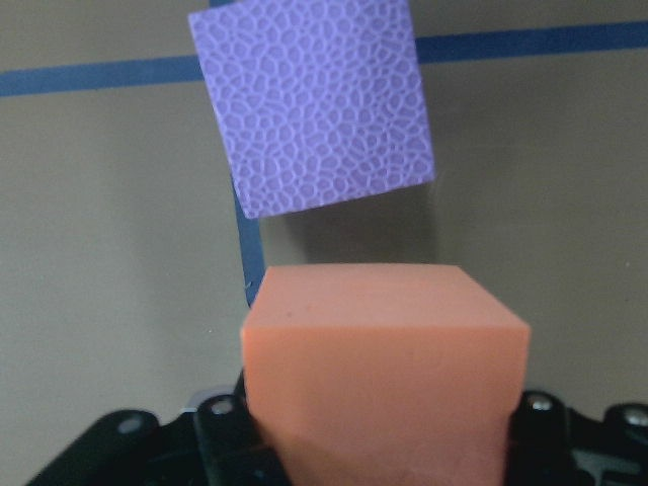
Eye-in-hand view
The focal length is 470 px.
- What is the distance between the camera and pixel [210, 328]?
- 22.6 cm
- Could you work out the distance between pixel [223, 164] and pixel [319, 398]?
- 12.5 cm
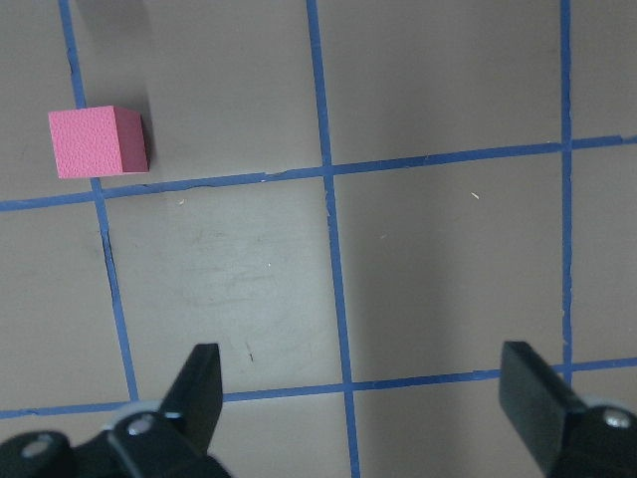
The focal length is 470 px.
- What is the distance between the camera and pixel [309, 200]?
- 47.8 cm
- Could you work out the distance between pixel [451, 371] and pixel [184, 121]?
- 38.5 cm
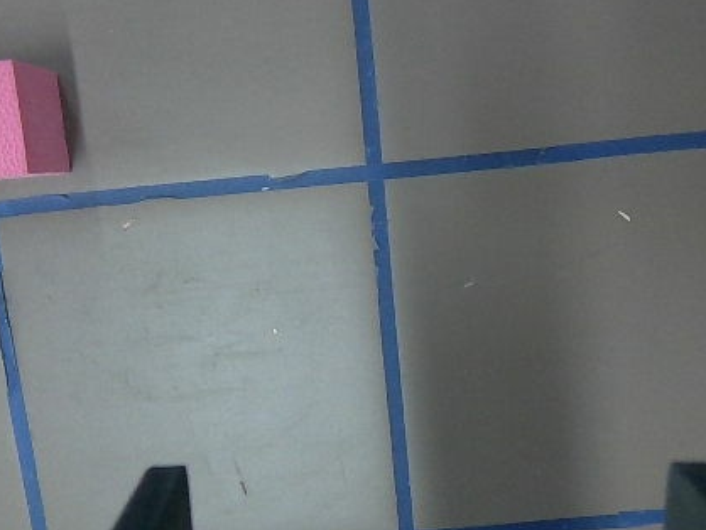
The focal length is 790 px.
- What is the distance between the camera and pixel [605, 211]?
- 47.2 cm
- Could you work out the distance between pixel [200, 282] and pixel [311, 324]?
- 7.3 cm
